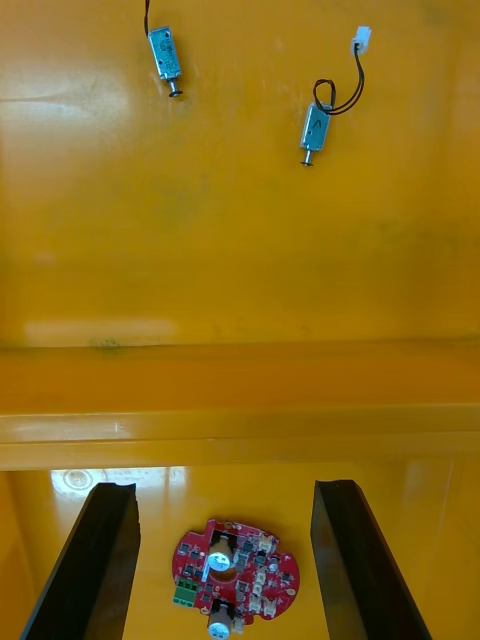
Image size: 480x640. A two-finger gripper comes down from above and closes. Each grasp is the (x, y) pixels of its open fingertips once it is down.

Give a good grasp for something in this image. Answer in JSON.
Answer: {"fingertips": [[280, 125], [342, 141]]}

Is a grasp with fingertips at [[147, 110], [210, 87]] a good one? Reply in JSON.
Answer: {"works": false, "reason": "slips"}

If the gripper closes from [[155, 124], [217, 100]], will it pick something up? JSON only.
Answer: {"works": false, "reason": "misses"}

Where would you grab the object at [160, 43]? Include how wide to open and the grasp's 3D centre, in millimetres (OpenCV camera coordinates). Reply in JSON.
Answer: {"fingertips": [[137, 76], [202, 56]], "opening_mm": 33, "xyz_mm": [-29, -117, 187]}

